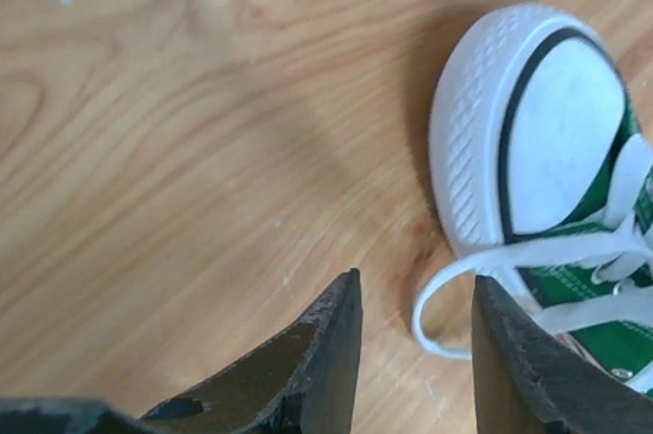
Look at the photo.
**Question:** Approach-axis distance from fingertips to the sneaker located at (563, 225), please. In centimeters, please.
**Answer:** About 4.7 cm.

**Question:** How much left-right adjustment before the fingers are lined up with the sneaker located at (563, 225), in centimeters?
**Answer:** About 4.7 cm right, I think.

